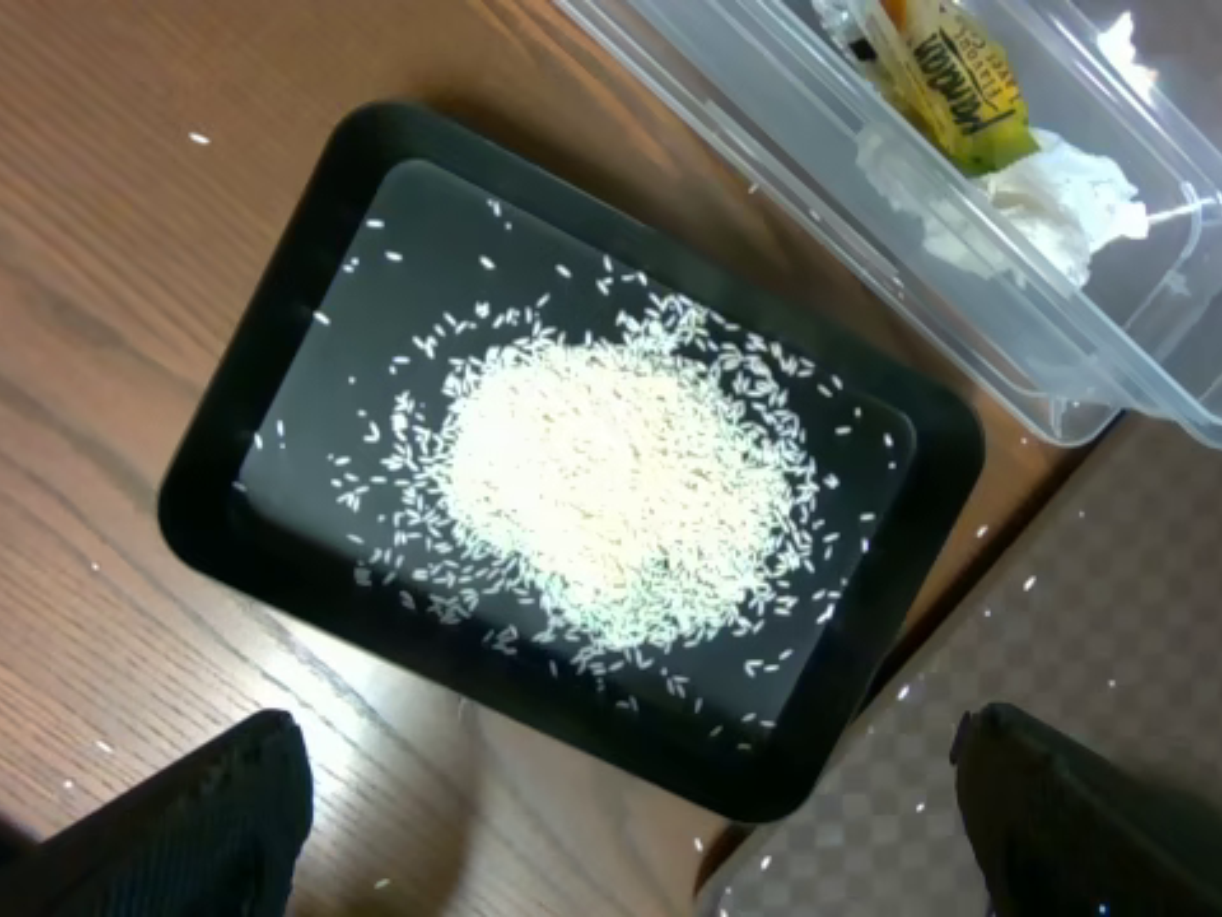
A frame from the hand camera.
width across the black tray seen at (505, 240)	19.9 cm
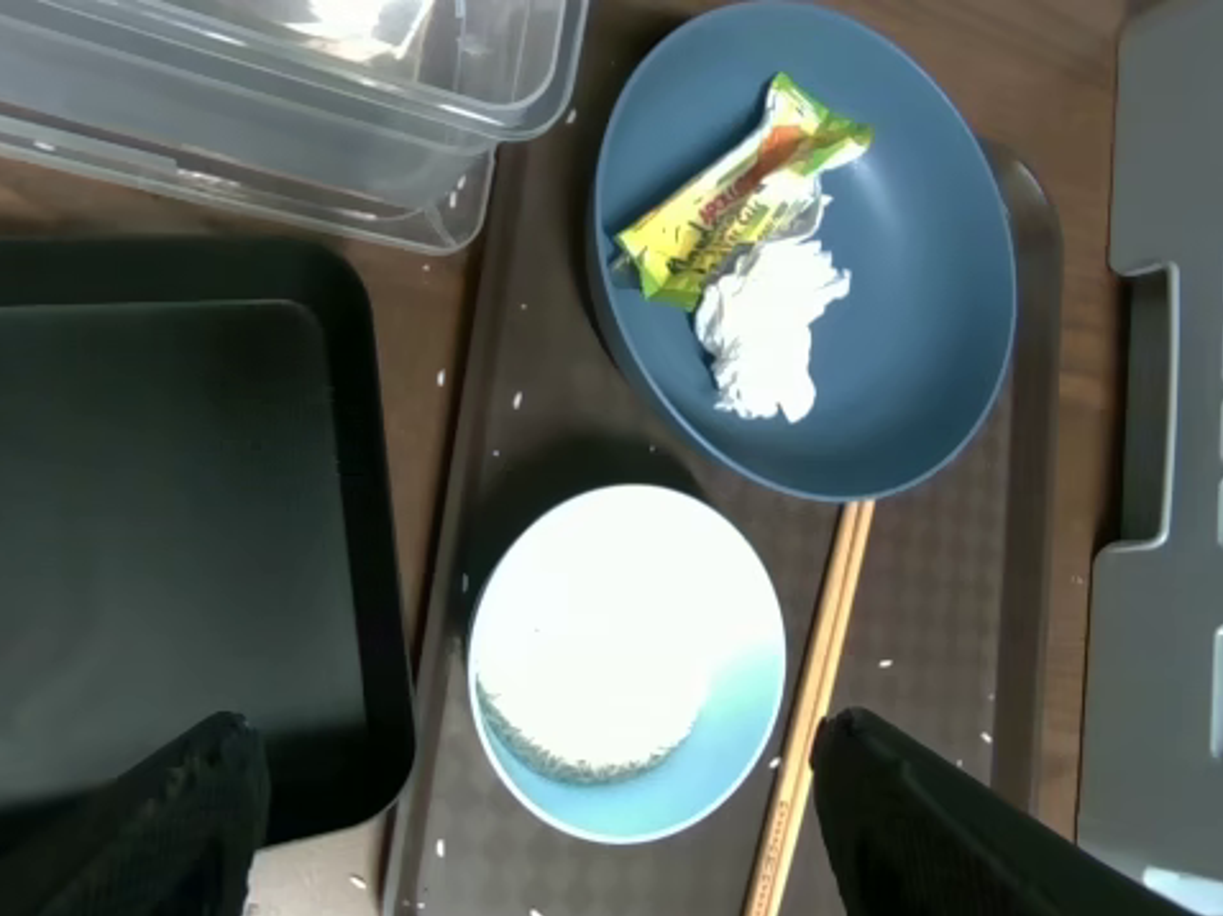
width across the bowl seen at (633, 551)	11.5 cm
